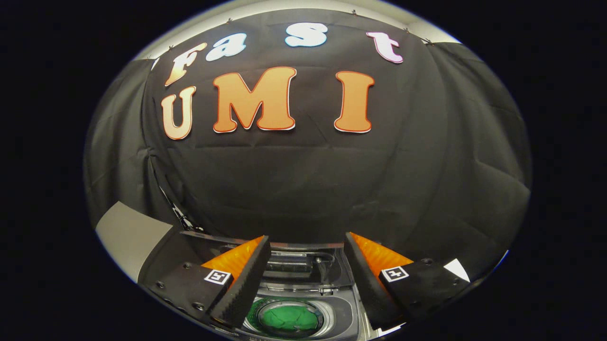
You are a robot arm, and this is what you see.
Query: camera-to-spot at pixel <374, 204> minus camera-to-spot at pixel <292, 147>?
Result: ~13.1 cm
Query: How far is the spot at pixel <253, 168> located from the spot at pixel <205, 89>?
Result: ~54.1 cm
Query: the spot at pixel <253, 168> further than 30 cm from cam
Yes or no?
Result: Yes
